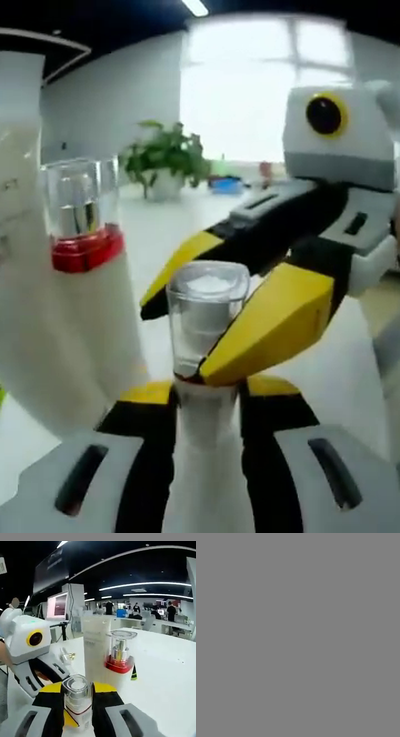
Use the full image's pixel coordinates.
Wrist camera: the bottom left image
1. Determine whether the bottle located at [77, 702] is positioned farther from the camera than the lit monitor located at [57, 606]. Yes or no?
No
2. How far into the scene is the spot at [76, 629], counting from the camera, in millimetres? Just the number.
4371
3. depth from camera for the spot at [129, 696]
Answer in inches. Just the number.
8.2
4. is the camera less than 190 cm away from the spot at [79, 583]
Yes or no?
No
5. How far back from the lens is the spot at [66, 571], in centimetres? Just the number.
50.5
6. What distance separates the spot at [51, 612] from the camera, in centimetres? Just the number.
81.6
